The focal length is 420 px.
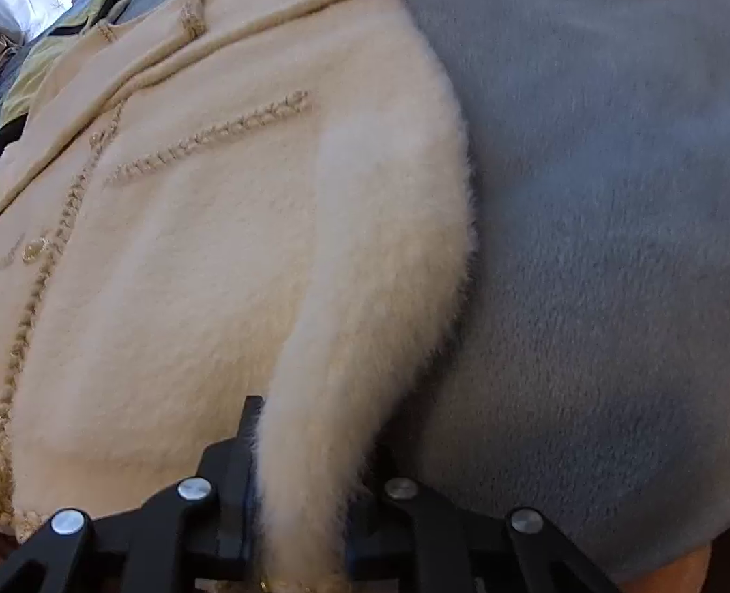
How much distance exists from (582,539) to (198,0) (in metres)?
0.495

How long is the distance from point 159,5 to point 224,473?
24.25 inches

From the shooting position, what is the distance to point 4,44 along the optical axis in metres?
0.869

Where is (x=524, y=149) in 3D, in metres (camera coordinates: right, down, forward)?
(0.061, -0.054, 0.142)

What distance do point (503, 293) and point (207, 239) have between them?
0.117 m

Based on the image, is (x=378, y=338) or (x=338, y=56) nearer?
(x=378, y=338)

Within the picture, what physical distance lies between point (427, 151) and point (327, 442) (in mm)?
99

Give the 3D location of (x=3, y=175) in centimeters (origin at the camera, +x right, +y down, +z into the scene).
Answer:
(-46.7, -16.6, 38.2)

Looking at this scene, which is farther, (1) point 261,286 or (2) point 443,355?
(1) point 261,286

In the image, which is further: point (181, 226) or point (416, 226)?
point (181, 226)

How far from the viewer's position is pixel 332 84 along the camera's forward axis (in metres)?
0.188

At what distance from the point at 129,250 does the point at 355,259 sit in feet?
0.429

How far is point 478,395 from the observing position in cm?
10.9

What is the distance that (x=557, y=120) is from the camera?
0.470 feet

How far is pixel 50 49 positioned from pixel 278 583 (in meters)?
0.874

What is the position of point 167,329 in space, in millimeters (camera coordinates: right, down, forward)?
(-73, 12, 143)

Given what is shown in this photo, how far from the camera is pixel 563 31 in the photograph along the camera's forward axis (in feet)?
0.534

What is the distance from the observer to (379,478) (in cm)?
8.9

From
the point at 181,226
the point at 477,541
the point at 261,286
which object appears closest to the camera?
the point at 477,541

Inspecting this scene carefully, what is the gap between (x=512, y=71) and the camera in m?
0.162

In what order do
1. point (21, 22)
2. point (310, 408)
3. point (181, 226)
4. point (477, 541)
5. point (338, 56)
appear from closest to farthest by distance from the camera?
point (477, 541)
point (310, 408)
point (181, 226)
point (338, 56)
point (21, 22)

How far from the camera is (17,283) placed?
19.8 cm

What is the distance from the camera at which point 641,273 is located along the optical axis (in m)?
0.105
